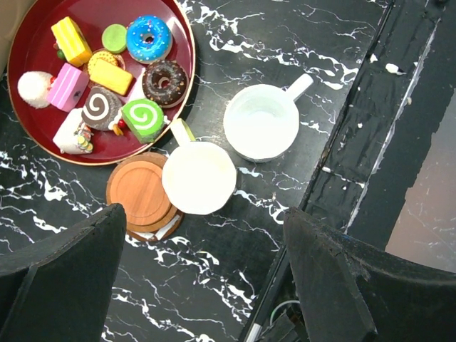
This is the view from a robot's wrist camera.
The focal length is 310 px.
Query: Is pixel (363, 180) farther from the camera than pixel (89, 263), or is it the other way around? Answer in JSON.
Result: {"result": "pixel (363, 180)"}
Query: Give me the depth of pixel (441, 206). [cm] Answer in JSON.
Result: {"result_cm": 42.8}
Query: depth from camera for the coasters at pixel (137, 191)
[cm] Answer in JSON.
Result: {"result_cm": 41.9}
Query: In terms of distance from the camera, does pixel (201, 308) exceed pixel (276, 141)? Answer in JSON.
Result: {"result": true}
Query: If I drew a straight line from pixel (201, 308) to the coasters at pixel (137, 191), how long would it be? [cm] Answer in JSON.
Result: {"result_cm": 19.6}
